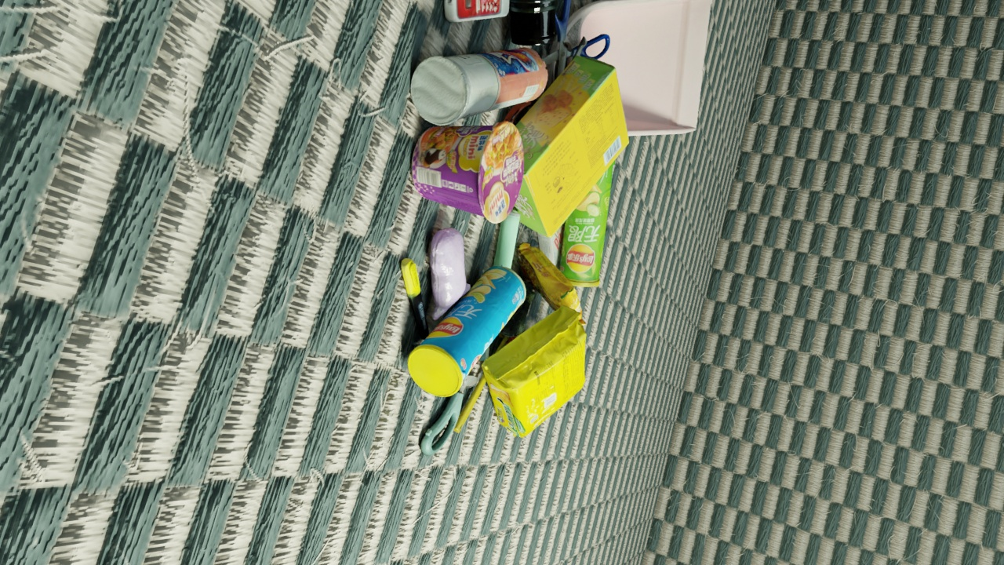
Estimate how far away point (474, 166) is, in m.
0.765
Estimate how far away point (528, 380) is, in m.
1.066
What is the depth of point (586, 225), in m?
1.140
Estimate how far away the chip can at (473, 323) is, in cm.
92.4
